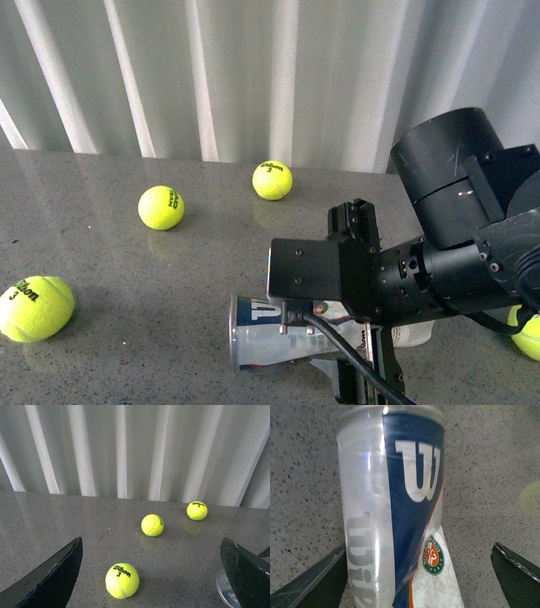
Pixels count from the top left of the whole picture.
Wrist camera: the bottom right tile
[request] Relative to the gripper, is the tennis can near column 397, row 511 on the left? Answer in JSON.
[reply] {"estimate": true}
